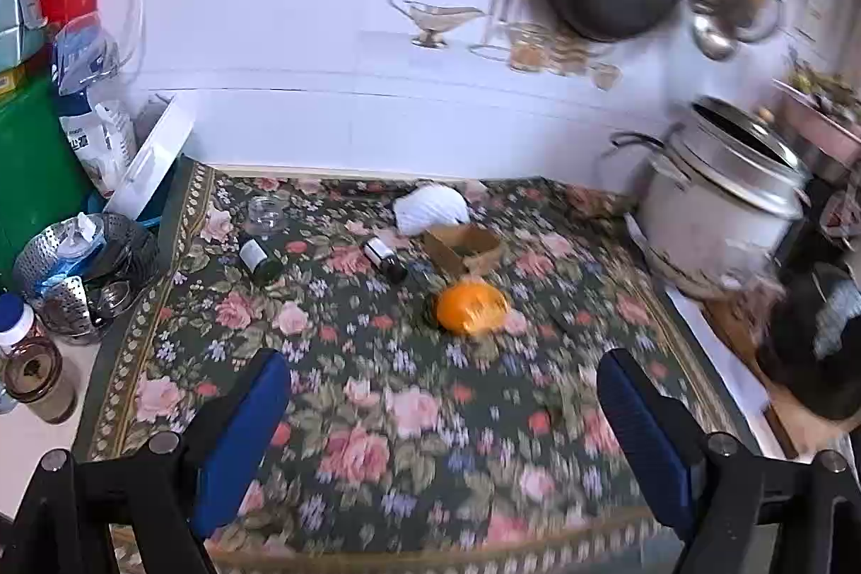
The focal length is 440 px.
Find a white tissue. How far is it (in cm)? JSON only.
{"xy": [436, 205], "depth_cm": 60.1}
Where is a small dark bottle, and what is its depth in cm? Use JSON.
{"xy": [377, 252], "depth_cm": 55.4}
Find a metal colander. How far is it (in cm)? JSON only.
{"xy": [75, 317], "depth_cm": 33.0}
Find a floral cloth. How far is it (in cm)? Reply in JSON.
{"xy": [425, 457], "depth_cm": 36.6}
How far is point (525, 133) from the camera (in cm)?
67.4
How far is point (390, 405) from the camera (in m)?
0.405
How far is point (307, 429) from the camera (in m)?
0.364
